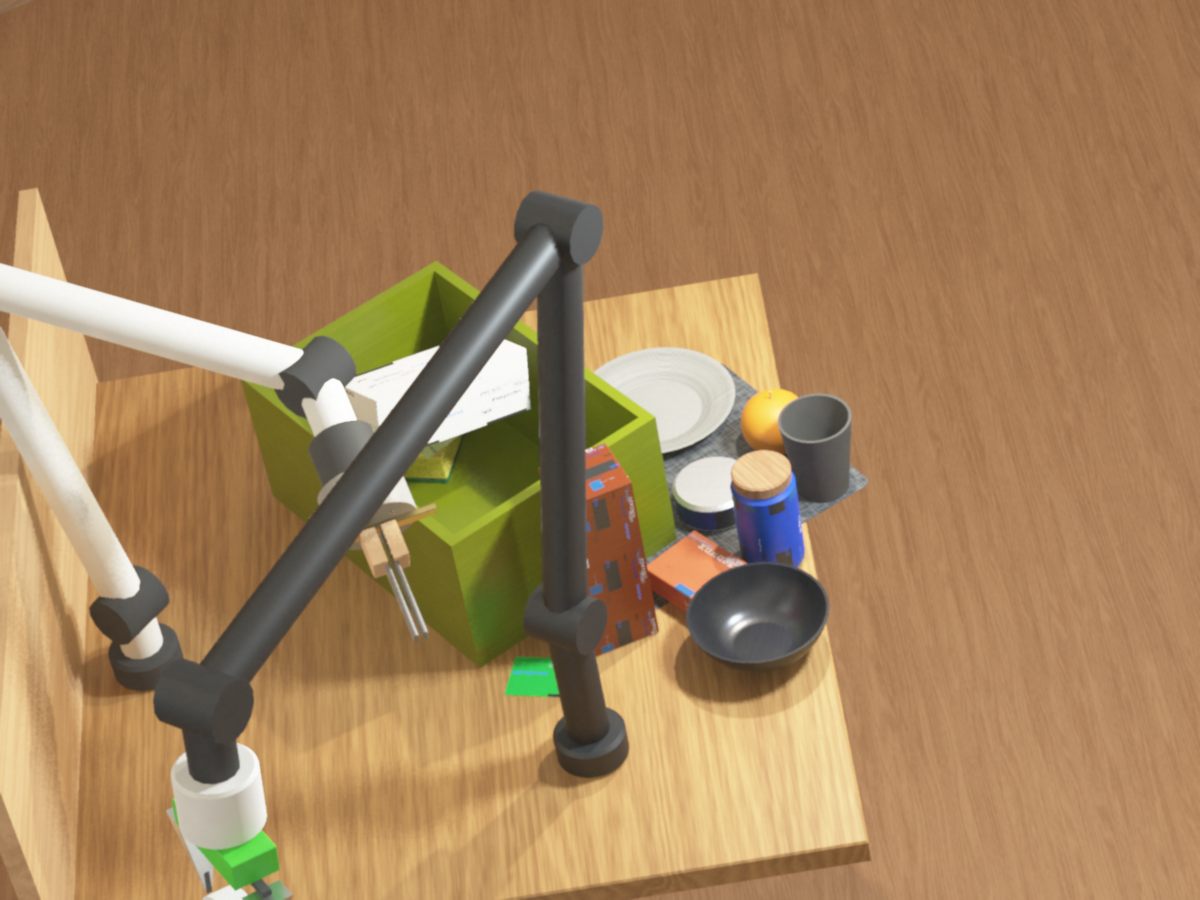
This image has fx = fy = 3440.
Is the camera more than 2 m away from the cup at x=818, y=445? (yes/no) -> yes
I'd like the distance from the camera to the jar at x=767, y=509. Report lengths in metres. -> 3.45
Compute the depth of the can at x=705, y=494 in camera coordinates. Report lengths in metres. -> 3.58
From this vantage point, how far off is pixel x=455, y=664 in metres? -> 3.49
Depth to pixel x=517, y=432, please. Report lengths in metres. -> 3.74
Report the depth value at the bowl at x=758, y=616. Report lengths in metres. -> 3.47
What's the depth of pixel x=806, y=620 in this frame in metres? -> 3.45
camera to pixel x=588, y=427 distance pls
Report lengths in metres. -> 3.59
